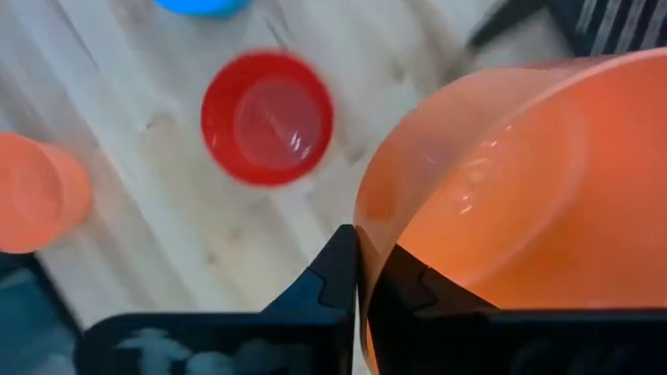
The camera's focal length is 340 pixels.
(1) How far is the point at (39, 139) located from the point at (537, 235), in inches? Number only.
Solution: 18
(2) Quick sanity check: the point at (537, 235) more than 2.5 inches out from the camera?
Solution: Yes
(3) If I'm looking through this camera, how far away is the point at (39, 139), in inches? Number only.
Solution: 14
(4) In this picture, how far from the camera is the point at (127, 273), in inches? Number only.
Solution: 15
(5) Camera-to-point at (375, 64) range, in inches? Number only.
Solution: 12
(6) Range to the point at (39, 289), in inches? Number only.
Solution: 15
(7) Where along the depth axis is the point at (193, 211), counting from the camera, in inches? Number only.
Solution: 14
